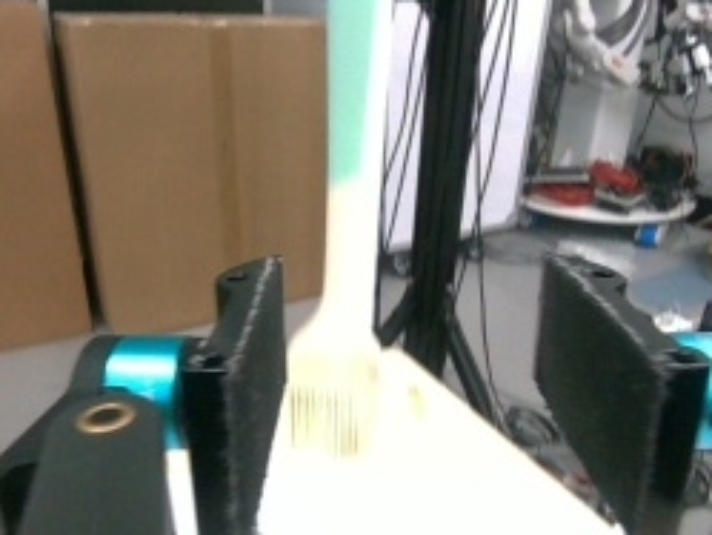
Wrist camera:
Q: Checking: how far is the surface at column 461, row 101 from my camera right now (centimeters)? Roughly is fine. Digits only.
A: 127
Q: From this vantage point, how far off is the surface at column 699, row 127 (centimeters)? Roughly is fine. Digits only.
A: 294
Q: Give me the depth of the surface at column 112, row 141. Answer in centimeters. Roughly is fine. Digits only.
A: 162
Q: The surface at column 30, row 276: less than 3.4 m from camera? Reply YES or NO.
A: YES
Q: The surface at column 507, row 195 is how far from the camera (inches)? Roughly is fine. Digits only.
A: 97
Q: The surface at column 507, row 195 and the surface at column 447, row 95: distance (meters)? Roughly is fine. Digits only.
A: 1.27
